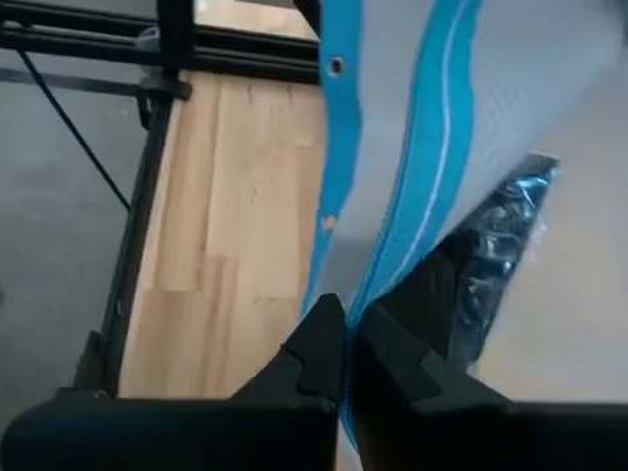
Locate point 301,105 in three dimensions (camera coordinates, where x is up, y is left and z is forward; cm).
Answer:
(15.3, 1.5, 49.8)

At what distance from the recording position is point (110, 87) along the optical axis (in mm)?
1436

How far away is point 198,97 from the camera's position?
18.65 inches

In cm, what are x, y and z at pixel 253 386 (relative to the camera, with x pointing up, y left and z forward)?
(-2.2, 0.9, 6.1)

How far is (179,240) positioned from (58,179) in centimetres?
105.6

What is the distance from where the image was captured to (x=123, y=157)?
128.9 cm

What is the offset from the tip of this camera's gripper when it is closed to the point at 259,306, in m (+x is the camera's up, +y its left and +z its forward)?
(-0.040, 0.052, 0.240)

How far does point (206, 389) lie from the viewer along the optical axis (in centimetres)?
30.6

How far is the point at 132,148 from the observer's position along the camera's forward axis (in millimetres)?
1314

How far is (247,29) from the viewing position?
0.538m

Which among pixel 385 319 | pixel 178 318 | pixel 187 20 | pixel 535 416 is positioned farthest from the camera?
pixel 187 20

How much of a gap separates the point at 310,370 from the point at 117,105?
1563 millimetres

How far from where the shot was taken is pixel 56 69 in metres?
1.437

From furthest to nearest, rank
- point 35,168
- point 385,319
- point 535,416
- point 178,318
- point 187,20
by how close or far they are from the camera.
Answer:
point 35,168
point 187,20
point 178,318
point 385,319
point 535,416

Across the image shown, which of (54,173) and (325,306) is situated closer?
(325,306)

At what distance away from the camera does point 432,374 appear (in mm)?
66

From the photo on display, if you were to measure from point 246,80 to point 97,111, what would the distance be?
3.614 feet

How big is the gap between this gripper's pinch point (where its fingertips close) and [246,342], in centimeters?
23.8

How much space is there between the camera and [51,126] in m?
1.307

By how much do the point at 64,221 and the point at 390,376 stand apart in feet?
4.185

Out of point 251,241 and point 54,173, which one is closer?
point 251,241

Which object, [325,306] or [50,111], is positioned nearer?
[325,306]

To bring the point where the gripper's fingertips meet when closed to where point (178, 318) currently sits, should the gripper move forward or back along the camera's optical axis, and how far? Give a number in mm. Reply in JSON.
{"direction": "forward", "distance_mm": 221}

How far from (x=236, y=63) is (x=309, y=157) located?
0.517 ft

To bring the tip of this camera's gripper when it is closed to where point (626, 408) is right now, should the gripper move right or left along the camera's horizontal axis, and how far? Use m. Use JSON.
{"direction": "right", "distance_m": 0.019}

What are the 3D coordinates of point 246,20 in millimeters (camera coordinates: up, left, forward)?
(278, 87, 544)

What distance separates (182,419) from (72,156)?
4.740 ft
